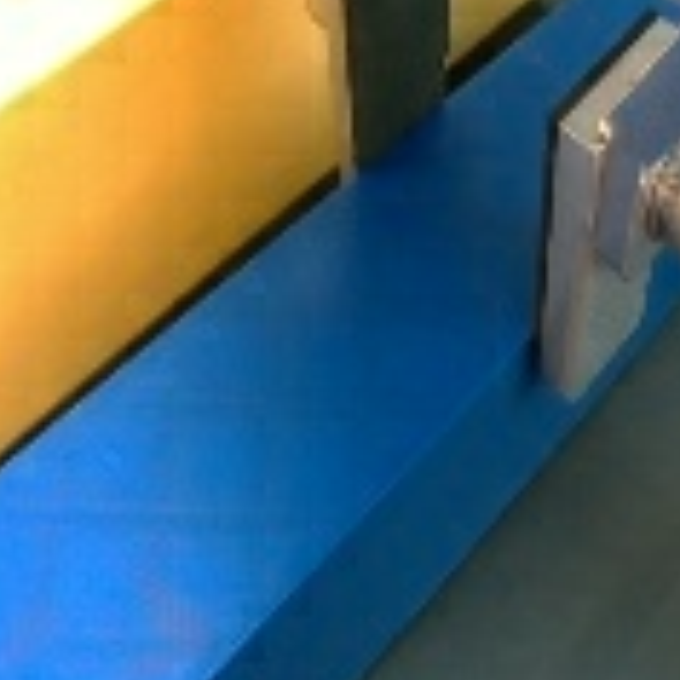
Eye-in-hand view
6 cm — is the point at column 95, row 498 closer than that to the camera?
No.
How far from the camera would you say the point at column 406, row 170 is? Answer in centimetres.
About 16.7 cm.
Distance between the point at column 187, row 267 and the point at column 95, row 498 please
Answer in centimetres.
About 6.0 cm.
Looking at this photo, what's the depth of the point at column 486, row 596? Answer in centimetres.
About 15.6 cm.
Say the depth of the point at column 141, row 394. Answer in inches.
About 5.6 in.
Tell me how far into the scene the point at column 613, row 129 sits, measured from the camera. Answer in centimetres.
About 11.7 cm.
